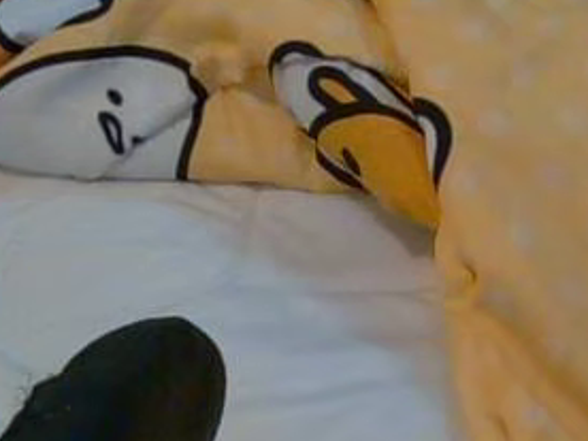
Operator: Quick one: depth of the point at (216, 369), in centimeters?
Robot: 10.5 centimeters
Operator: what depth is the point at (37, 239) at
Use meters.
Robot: 0.419 meters
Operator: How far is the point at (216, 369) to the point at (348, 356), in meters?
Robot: 0.220 meters
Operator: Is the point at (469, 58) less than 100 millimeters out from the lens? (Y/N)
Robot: N
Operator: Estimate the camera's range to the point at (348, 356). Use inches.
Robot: 12.6 inches
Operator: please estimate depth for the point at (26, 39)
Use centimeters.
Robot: 45.9 centimeters
